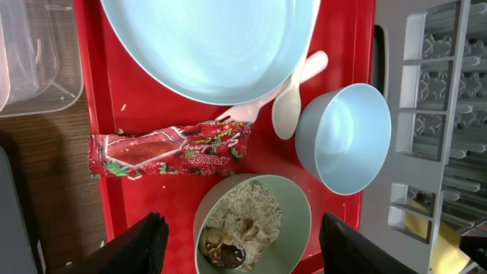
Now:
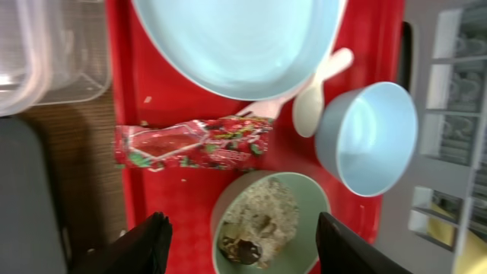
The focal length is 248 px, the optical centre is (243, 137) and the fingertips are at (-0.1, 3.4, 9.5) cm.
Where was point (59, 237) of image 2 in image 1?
[32, 253]
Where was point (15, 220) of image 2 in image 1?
out of view
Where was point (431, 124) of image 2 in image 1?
[405, 122]
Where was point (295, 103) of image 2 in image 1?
[274, 107]
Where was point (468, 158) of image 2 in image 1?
[438, 154]
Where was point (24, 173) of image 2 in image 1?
out of view
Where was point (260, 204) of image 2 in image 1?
[242, 207]
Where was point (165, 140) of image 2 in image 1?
[143, 148]
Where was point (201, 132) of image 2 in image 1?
[179, 139]
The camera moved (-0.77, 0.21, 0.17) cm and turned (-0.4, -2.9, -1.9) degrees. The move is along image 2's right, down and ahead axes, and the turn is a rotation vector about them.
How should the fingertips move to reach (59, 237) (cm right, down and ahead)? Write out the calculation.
Same point in image 1: (32, 253)
Lens distortion: small
With the camera's turn undone = (32, 253) rotated by (0.4, 2.9, 1.9) degrees = (50, 240)
Parallax in x = 50 - 59 = -9 px, too small to triangulate
Estimated depth ~ 18.5 cm
Right of the camera ~ -13.9 cm
Down from the camera ~ 7.6 cm
Offset = (right, down, depth) - fingertips = (-13.9, 7.6, 18.5) - (-0.1, 3.4, 9.5) = (-13.8, 4.2, 9.0) cm
Would the fingertips close on that exact spot? no
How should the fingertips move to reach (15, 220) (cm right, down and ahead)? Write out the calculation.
Same point in image 1: out of view, so can't triangulate
Estimated depth ~ 17.0 cm
Right of the camera ~ -15.9 cm
Down from the camera ~ 5.7 cm
Offset = (right, down, depth) - fingertips = (-15.9, 5.7, 17.0) - (-0.1, 3.4, 9.5) = (-15.8, 2.3, 7.5) cm
Would the fingertips close on that exact spot? no
